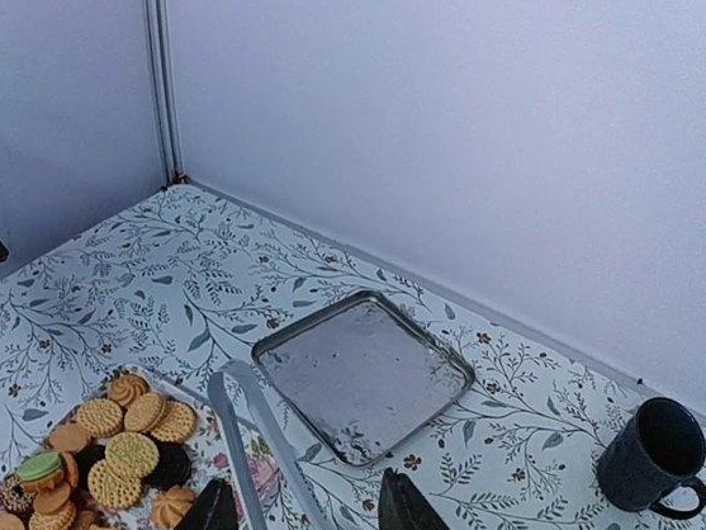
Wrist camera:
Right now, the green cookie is three hundred thirty-six millimetres from the gripper tips.
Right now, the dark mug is three hundred seventy-five millimetres from the gripper tips.
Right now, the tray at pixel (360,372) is three hundred sixty-four millimetres from the gripper tips.
